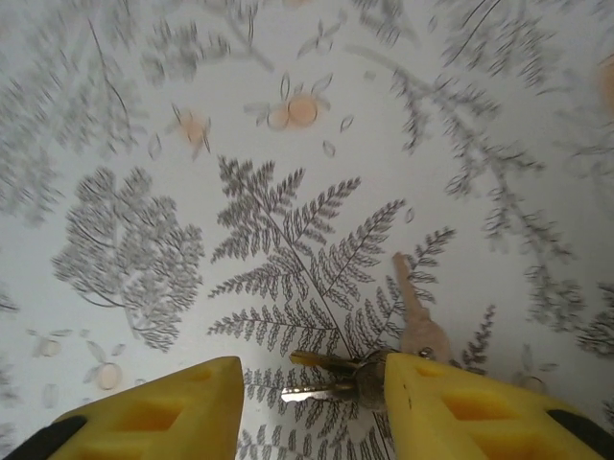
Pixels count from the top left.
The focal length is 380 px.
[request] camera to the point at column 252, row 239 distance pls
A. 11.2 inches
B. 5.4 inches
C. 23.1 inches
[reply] B. 5.4 inches
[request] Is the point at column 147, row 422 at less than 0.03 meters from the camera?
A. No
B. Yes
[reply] A. No
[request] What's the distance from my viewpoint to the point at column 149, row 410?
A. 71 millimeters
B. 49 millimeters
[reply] A. 71 millimeters
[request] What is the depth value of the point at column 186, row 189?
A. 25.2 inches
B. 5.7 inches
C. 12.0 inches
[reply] B. 5.7 inches
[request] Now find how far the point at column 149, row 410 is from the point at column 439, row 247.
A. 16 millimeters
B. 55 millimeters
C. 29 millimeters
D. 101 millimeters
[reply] D. 101 millimeters
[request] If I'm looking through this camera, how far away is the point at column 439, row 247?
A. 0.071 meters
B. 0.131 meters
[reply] B. 0.131 meters
